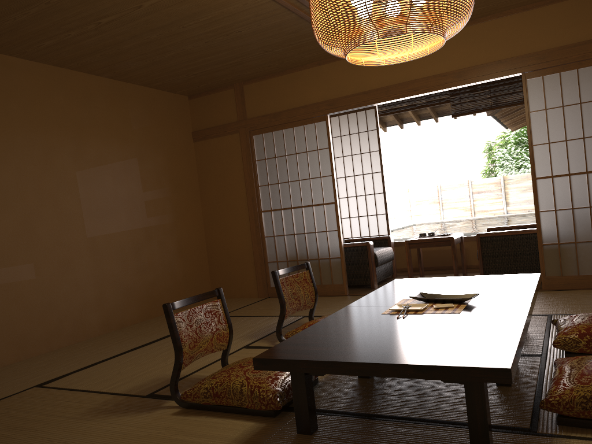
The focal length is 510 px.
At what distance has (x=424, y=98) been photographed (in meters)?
6.67

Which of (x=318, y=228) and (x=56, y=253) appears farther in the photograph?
(x=318, y=228)

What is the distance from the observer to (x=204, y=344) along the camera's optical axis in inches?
112

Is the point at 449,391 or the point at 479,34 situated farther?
the point at 479,34

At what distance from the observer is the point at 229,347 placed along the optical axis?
9.97 feet

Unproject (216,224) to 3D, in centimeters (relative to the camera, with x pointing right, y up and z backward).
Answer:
(-96, 9, -622)

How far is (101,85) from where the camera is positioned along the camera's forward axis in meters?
5.09

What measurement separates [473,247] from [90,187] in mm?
4516

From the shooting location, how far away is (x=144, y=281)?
538cm

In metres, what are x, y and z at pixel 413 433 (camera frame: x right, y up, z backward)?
(0.47, -0.81, -2.05)

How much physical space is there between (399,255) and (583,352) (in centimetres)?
426

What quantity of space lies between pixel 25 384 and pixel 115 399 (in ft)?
3.09

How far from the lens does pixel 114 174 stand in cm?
514

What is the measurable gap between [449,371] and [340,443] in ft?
1.92

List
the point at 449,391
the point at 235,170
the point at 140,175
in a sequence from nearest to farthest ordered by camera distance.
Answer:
the point at 449,391, the point at 140,175, the point at 235,170

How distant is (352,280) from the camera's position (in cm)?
582

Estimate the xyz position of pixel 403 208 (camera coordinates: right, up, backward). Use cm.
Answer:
(273, 61, -1305)

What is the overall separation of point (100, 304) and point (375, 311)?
10.2ft

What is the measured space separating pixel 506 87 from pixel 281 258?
503 cm

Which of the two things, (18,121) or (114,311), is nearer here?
(18,121)

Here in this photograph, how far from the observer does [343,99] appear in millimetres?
5298

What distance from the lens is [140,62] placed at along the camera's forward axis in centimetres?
479

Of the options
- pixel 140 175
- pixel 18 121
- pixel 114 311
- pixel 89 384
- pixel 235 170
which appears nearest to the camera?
pixel 89 384
